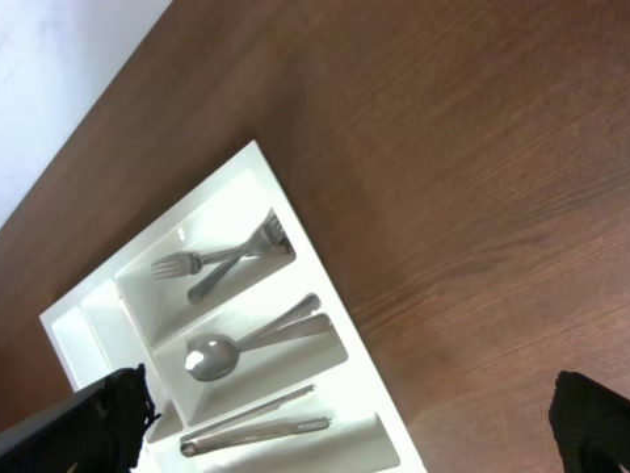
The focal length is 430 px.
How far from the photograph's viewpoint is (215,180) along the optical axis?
422 mm

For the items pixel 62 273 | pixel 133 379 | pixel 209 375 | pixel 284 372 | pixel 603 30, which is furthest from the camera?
pixel 62 273

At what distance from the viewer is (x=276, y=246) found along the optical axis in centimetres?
44.9

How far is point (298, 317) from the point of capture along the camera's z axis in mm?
454

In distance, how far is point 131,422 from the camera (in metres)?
0.09

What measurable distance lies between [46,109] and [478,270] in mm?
540

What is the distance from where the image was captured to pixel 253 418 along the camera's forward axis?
1.641ft

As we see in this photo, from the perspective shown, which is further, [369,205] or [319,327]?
[319,327]

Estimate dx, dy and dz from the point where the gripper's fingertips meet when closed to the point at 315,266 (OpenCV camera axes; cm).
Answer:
(-0.5, -0.8, 28.5)

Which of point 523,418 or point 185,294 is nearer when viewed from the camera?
point 523,418

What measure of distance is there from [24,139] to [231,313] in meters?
0.36

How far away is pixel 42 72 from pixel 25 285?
37.3 cm

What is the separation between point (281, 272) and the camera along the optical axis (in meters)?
0.41

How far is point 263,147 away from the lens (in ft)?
1.49

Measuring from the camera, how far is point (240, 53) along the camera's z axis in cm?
45.2

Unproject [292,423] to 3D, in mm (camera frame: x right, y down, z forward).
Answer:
(-24, 208, 476)

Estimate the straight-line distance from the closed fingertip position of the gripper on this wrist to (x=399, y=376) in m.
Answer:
0.34

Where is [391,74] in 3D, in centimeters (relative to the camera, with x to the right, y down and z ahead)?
(6.9, -14.5, 37.6)

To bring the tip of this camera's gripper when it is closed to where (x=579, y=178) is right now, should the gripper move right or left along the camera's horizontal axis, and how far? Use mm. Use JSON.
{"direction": "right", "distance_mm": 198}

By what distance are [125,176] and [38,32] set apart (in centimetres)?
17.7

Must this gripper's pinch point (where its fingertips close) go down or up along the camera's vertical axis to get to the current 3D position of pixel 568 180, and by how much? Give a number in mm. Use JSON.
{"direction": "up", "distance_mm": 78}

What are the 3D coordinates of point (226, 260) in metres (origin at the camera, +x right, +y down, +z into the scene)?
(-0.098, 0.027, 0.487)

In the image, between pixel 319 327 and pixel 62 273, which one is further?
pixel 62 273

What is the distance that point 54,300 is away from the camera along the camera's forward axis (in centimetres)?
67.6

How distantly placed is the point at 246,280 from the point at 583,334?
1.046 feet

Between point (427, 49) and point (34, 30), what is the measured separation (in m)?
0.39

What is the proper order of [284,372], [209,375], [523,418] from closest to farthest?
[523,418], [284,372], [209,375]
